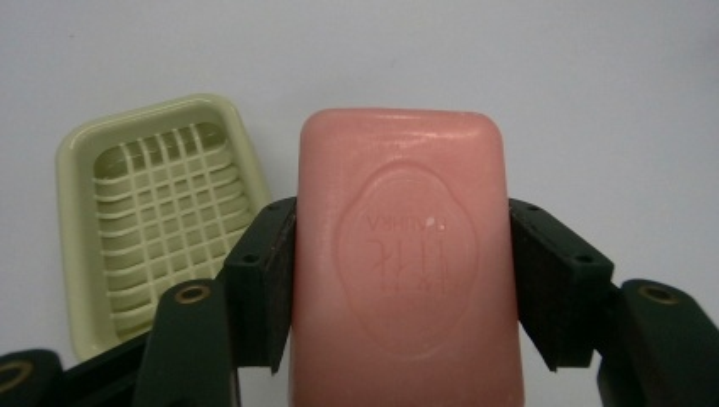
**Question:** Camera distance of the point at (614, 180)? Roughly is fine.
**Answer:** Close to 220 millimeters.

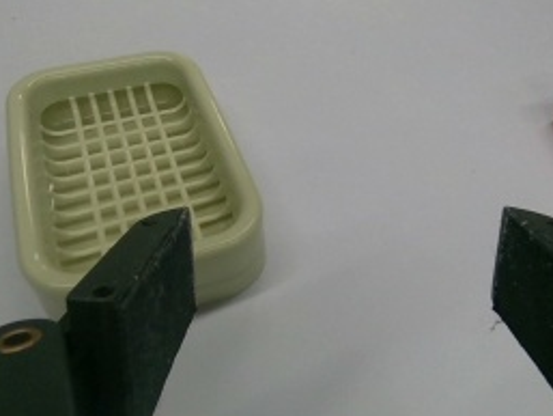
**Question:** Camera distance of the point at (356, 115)? Roughly is fine.
**Answer:** Close to 258 millimeters.

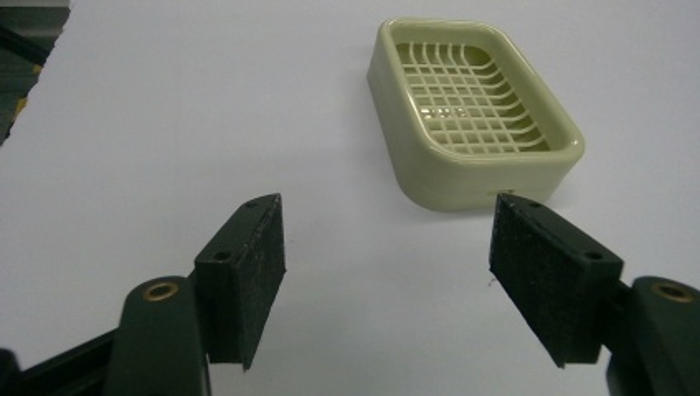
**Question:** Camera distance of the point at (73, 322)? Roughly is fine.
**Answer:** Close to 126 millimeters.

